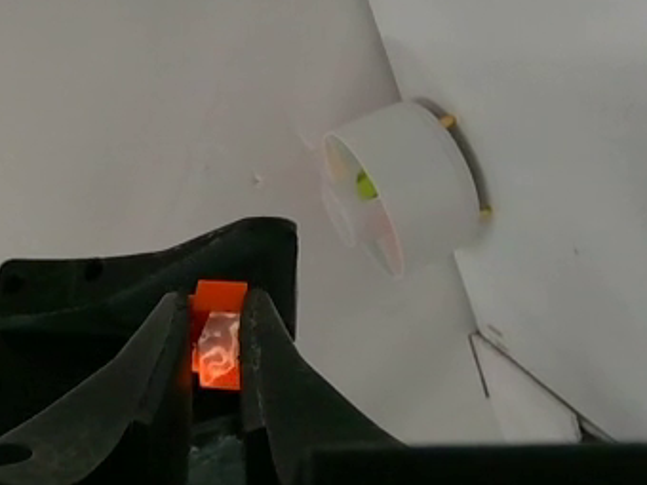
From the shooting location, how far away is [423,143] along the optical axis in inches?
25.08

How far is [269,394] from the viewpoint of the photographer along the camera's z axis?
0.299 feet

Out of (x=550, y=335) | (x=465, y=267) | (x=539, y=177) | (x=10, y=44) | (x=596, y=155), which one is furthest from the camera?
(x=465, y=267)

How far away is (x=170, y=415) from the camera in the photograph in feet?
0.276

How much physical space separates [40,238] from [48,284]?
49.5 centimetres

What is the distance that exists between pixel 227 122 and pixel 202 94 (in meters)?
0.037

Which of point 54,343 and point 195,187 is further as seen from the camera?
point 195,187

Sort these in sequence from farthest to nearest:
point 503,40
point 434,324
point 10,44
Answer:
point 434,324
point 10,44
point 503,40

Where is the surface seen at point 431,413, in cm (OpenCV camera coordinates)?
(12.3, 19.9, 90.4)

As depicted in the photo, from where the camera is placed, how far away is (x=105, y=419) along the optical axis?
3.22 inches

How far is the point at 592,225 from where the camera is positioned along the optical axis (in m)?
0.529

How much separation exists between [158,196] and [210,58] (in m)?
0.142

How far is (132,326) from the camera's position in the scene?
21.9cm

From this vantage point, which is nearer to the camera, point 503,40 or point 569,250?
point 503,40

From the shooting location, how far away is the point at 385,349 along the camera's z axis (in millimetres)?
855

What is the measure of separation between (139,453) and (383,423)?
2.752ft

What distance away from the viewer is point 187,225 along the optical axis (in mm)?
737

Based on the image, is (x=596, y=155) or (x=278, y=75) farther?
(x=278, y=75)

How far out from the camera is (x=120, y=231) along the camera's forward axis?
715 mm

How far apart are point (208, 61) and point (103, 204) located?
16.8 centimetres

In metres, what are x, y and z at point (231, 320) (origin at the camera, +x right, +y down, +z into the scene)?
(-0.015, 0.013, 0.125)

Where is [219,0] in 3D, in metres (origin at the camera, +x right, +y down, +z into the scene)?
(-0.096, -0.224, 0.680)

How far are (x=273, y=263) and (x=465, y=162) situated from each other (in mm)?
483
